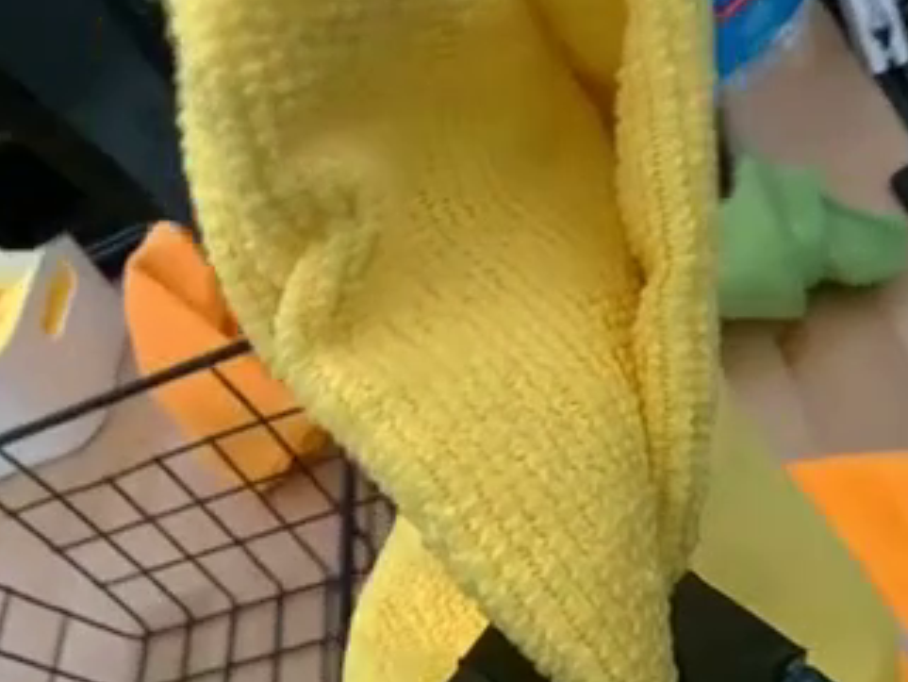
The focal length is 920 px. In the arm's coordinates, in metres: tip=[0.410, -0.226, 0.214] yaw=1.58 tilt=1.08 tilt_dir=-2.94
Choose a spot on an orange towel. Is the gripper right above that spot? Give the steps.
Orange towel: pixel (179, 318)
Where the gripper would land: (601, 605)
Gap right in the image ≈ -0.217 m
Gap up in the image ≈ 0.256 m
Image right, in the arm's axes = (cos(yaw), sin(yaw)) = (cos(1.58), sin(1.58)) = (-0.009, 1.000)
Image up, in the arm's axes = (-sin(yaw), cos(yaw)) = (-1.000, -0.009)
Move = gap right · image right + gap up · image up = -0.217 · (-0.009, 1.000) + 0.256 · (-1.000, -0.009) = (-0.254, -0.219) m
New position = tip + move = (0.410, -0.226) + (-0.254, -0.219) = (0.156, -0.445) m
Length of the move = √((-0.254)² + (-0.219)²) = 0.335 m
Lined up (within 0.02 m)? 0.335 ≥ 0.02, so no
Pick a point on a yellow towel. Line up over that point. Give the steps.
Yellow towel: pixel (442, 77)
Where the gripper would land: (601, 605)
Gap right in the image ≈ 0.003 m
Gap up in the image ≈ 0.025 m
Image right, in the arm's axes = (cos(yaw), sin(yaw)) = (cos(1.58), sin(1.58)) = (-0.009, 1.000)
Image up, in the arm's axes = (-sin(yaw), cos(yaw)) = (-1.000, -0.009)
Move = gap right · image right + gap up · image up = 0.003 · (-0.009, 1.000) + 0.025 · (-1.000, -0.009) = (-0.025, 0.003) m
New position = tip + move = (0.410, -0.226) + (-0.025, 0.003) = (0.385, -0.223) m
Length of the move = √((-0.025)² + 0.003²) = 0.025 m
Lined up before the move (within 0.02 m)? 0.025 ≥ 0.02, so no
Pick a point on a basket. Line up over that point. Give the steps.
Basket: pixel (86, 632)
Where the gripper would land: (601, 605)
Gap right in the image ≈ -0.322 m
Gap up in the image ≈ 0.168 m (as if seen from straight overhead; perspective puts the point's pixel below the landing spot)
Image right, in the arm's axes = (cos(yaw), sin(yaw)) = (cos(1.58), sin(1.58)) = (-0.009, 1.000)
Image up, in the arm's axes = (-sin(yaw), cos(yaw)) = (-1.000, -0.009)
Move = gap right · image right + gap up · image up = -0.322 · (-0.009, 1.000) + 0.168 · (-1.000, -0.009) = (-0.165, -0.324) m
New position = tip + move = (0.410, -0.226) + (-0.165, -0.324) = (0.245, -0.550) m
Length of the move = √((-0.165)² + (-0.324)²) = 0.364 m
Lined up before the move (within 0.02 m)? 0.364 ≥ 0.02, so no
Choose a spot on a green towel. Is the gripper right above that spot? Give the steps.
Green towel: pixel (801, 241)
Where the gripper would land: (601, 605)
Gap right in the image ≈ 0.053 m
Gap up in the image ≈ 0.253 m
Image right, in the arm's axes = (cos(yaw), sin(yaw)) = (cos(1.58), sin(1.58)) = (-0.009, 1.000)
Image up, in the arm's axes = (-sin(yaw), cos(yaw)) = (-1.000, -0.009)
Move = gap right · image right + gap up · image up = 0.053 · (-0.009, 1.000) + 0.253 · (-1.000, -0.009) = (-0.253, 0.051) m
New position = tip + move = (0.410, -0.226) + (-0.253, 0.051) = (0.157, -0.175) m
Length of the move = √((-0.253)² + 0.051²) = 0.258 m
Lined up (within 0.02 m)? 0.258 ≥ 0.02, so no
